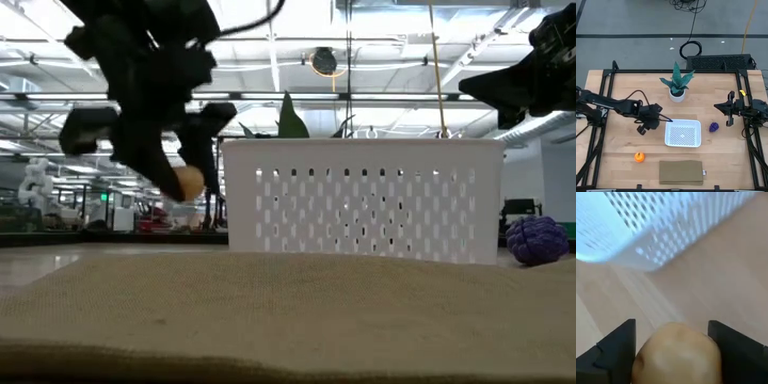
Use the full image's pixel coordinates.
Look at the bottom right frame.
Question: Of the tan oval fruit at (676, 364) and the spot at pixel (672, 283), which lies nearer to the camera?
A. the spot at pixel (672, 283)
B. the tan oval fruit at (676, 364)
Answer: B

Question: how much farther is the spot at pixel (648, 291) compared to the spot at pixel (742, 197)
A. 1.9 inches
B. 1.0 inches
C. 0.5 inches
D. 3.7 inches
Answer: B

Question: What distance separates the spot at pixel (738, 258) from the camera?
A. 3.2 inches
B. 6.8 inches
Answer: B

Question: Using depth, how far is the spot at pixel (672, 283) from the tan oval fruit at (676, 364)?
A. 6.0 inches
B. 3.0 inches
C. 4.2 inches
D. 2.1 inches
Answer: C

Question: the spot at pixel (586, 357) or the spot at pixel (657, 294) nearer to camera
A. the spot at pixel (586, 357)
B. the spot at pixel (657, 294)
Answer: A

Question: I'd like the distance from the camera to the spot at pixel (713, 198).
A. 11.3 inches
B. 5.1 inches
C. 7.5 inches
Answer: B

